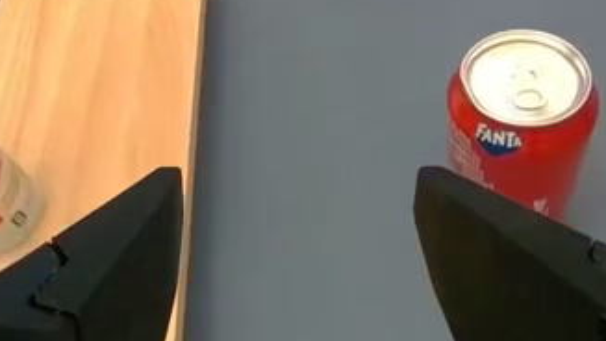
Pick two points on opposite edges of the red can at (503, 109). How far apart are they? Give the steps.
Actual size ≈ 6.2 cm
Opposite edges: (449, 90), (590, 139)
Size in pixels = sqrt((590 - 449)^2 + (139 - 90)^2) = 149 px
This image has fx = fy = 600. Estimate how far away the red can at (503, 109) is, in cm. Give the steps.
Depth = focal length * actual size / size in pixels = 600 * 6.2 / 149 = 25.0 cm
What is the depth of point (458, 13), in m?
0.454
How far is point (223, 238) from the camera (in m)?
0.390
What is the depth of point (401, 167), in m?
0.389
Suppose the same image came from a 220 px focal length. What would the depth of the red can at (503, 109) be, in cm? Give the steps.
Depth = focal length * actual size / size in pixels = 220 * 6.2 / 149 = 9.2 cm
